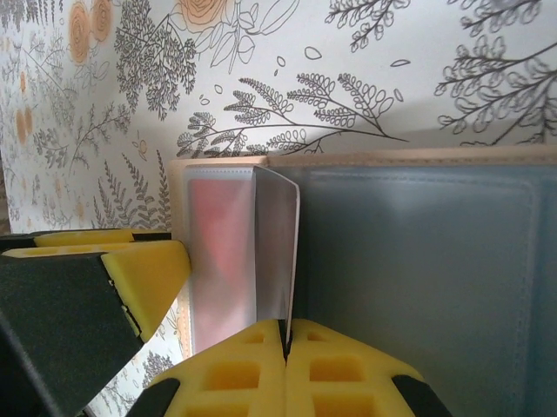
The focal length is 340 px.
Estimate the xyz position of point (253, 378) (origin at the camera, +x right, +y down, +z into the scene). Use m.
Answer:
(-0.006, 0.035, 0.070)

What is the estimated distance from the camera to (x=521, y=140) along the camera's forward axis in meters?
0.071

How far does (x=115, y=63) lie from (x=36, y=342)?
0.160 m

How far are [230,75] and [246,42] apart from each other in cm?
1.4

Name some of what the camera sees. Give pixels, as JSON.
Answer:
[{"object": "clear sleeve leaf", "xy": [274, 243]}]

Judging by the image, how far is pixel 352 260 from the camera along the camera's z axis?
95mm

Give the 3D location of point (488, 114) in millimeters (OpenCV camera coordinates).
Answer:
(46, -21, 75)

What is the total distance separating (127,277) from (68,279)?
1.8 centimetres

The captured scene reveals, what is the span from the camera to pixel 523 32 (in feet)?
0.227

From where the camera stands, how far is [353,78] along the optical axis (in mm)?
96

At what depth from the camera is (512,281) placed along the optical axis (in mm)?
69

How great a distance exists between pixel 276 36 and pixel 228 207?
63mm

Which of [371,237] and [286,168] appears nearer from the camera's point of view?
[371,237]

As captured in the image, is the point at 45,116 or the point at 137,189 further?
the point at 45,116

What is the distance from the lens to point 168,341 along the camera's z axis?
19.3 cm

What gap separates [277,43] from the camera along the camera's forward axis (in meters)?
0.114

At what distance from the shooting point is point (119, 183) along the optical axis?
0.699ft

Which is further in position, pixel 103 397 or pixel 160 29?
pixel 103 397
